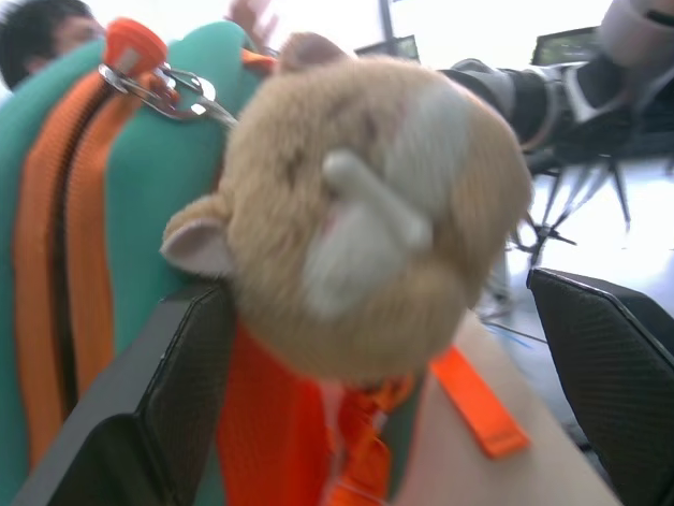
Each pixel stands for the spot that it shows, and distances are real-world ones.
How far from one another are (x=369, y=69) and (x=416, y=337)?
0.205 ft

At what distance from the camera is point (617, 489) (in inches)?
2.76

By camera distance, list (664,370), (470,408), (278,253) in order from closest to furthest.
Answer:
(664,370) < (278,253) < (470,408)

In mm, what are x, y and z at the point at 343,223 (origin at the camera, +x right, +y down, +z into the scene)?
(1, -6, 86)

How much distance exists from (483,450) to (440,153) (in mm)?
281

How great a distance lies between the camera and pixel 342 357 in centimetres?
9.1

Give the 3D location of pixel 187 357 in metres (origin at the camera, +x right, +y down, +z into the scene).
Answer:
(-0.024, 0.017, 0.069)

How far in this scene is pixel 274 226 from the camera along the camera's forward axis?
8.8 cm

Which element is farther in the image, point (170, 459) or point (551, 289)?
point (551, 289)

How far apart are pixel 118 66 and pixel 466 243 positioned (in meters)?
0.09

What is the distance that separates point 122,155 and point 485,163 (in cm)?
7.8

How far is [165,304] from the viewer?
7.7 cm

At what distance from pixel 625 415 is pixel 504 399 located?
0.976 feet

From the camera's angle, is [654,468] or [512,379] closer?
[654,468]

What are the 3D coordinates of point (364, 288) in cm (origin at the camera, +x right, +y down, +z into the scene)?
(0.6, 0.7, 8.7)

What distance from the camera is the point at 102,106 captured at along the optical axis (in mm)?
100

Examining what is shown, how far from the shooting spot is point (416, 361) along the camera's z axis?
0.10 metres

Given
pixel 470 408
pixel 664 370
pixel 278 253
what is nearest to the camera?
pixel 664 370

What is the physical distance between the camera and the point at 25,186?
94 millimetres

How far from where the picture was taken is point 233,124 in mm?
106

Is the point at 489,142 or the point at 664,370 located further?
the point at 489,142

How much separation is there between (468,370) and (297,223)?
0.33m

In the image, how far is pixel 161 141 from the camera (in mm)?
99
